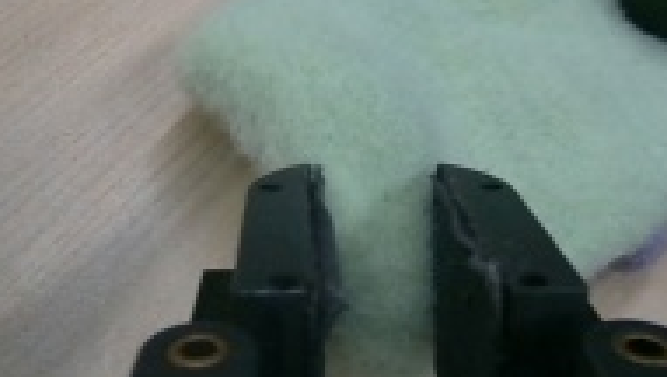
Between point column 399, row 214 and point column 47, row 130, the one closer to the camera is point column 399, row 214.
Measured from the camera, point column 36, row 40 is 13 cm away.
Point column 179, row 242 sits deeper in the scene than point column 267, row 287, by 5 cm.
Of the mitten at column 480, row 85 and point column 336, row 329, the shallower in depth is point column 336, row 329.
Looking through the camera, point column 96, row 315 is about 11 cm away.
